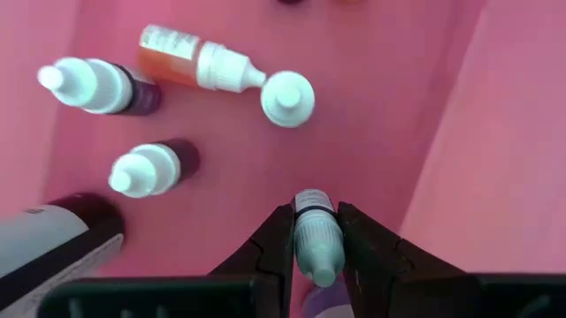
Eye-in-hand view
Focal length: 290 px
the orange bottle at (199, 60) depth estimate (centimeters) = 10.6
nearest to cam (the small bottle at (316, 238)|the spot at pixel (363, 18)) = small bottle at (316, 238)
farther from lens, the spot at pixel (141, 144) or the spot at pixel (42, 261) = spot at pixel (141, 144)
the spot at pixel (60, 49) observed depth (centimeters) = 12.1
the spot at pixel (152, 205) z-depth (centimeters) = 13.2
